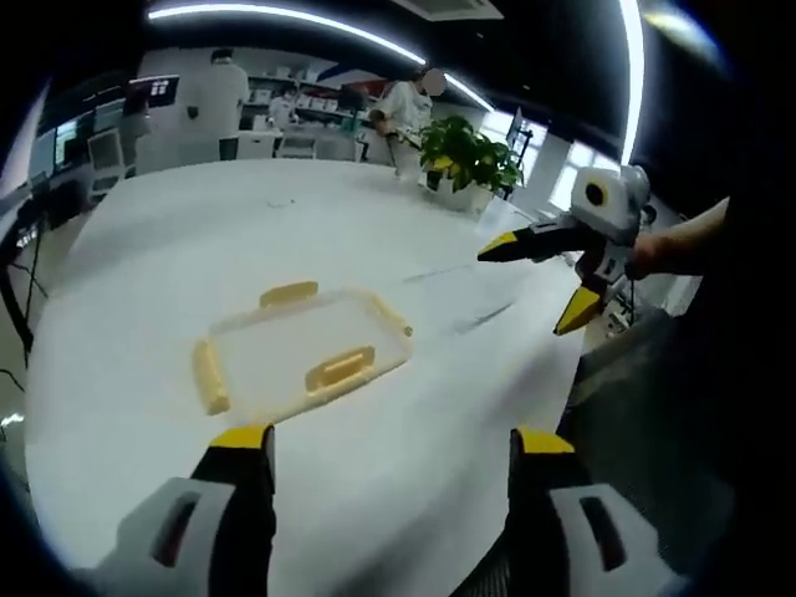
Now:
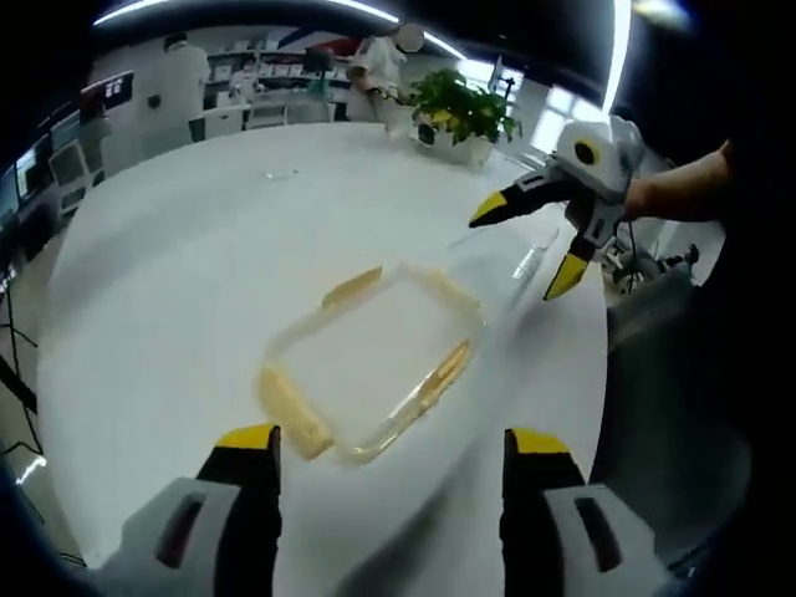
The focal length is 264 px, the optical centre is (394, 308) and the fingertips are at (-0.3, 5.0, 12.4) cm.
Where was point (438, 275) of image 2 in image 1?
[375, 299]
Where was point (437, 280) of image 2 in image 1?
[373, 303]
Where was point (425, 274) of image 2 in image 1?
[365, 297]
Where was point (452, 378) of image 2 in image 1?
[356, 383]
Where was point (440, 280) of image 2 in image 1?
[376, 303]
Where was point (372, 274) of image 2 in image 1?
[307, 286]
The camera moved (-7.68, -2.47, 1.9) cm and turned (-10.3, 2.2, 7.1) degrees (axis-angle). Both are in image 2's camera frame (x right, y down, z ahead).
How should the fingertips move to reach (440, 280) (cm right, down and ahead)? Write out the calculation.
In image 1: (376, 303)
Lens distortion: small
Corrected for the turn = (376, 303) rotated by (10.3, -2.2, -7.1) degrees = (362, 258)
Shift in x = 362 - 440 = -78 px
Pixels from centre = 362 - 394 = -32 px
Depth = (focal length × move right - pixels from centre × move ahead) / shift = (264 × (-7.68) - (-32) × 1.9) / (-78) = (-2027.52 - (-60.8)) / (-78) = -1966.72 / (-78) = 25.2 cm
Right of the camera = (x - centre x) × depth / focal length = (440 - 394) × 25.2 / 264 = 4.4 cm
Down from the camera = (y - centre y) × depth / focal length = (280 - 308) × 25.2 / 264 = -2.7 cm
From the fingertips = (right, down, depth) - fingertips = (4.4, -2.7, 25.2) - (-0.3, 5.0, 12.4) = (4.7, -7.7, 12.8) cm
Between the fingers? no
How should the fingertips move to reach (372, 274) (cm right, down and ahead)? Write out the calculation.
In image 1: (307, 286)
Lens distortion: small
Corrected for the turn = (307, 286) rotated by (10.3, -2.2, -7.1) degrees = (288, 249)
Shift in x = 288 - 372 = -84 px
Pixels from centre = 288 - 394 = -106 px
Depth = (focal length × move right - pixels from centre × move ahead) / shift = (264 × (-7.68) - (-106) × 1.9) / (-84) = (-2027.52 - (-201.4)) / (-84) = -1826.12 / (-84) = 21.7 cm
Right of the camera = (x - centre x) × depth / focal length = (372 - 394) × 21.7 / 264 = -1.8 cm
Down from the camera = (y - centre y) × depth / focal length = (274 - 308) × 21.7 / 264 = -2.8 cm
From the fingertips = (right, down, depth) - fingertips = (-1.8, -2.8, 21.7) - (-0.3, 5.0, 12.4) = (-1.5, -7.8, 9.3) cm
Between the fingers? no
